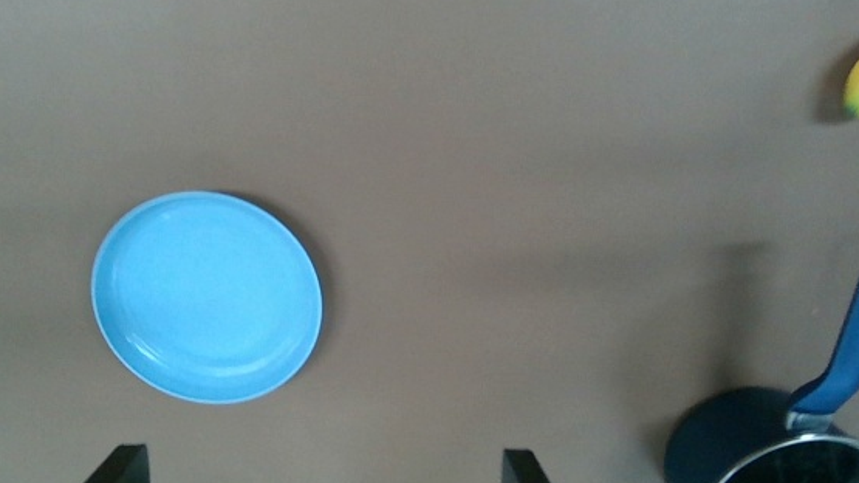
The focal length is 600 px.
With the gripper opened to 40 centimeters, will the blue plate fit between the fingers?
Yes

Estimate the camera's range to the blue plate. (in centimetres)
Around 53.3 centimeters

